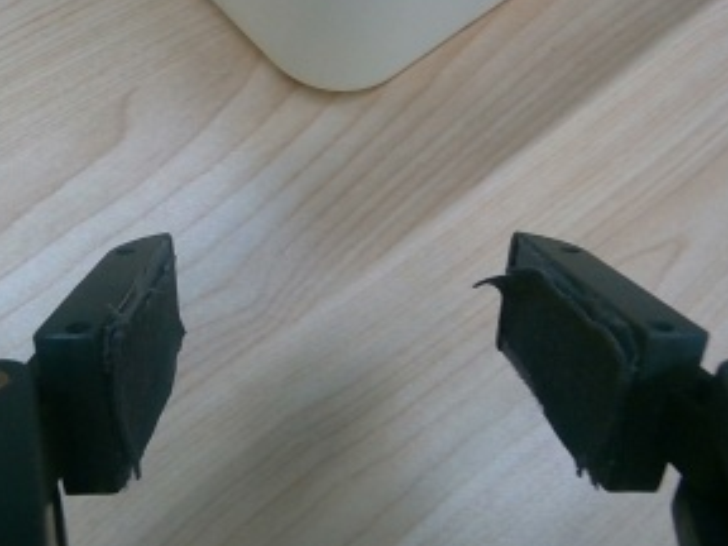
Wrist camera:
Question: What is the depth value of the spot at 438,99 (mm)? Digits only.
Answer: 172

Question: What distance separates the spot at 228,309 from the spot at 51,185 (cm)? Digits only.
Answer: 6.2

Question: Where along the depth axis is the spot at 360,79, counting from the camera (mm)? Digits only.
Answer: 159

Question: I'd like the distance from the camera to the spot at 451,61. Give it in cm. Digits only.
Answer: 17.8

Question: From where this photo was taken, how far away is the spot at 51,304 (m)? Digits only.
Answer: 0.132

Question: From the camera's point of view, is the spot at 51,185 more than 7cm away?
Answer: yes

